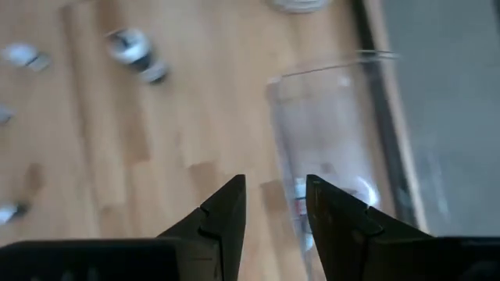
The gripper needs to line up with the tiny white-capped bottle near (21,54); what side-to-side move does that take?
Looks like 11.2in left.
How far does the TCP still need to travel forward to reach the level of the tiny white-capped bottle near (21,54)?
Estimated 8.7in.
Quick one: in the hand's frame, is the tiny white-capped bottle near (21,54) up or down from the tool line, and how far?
A correction of 1.9in up.
